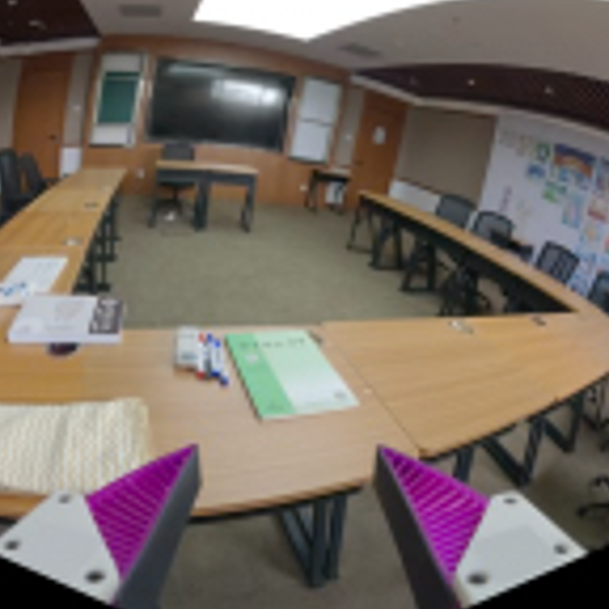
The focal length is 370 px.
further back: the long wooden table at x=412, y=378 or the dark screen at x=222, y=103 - the dark screen
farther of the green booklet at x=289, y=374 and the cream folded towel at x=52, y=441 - the green booklet
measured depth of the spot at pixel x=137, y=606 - 59 mm
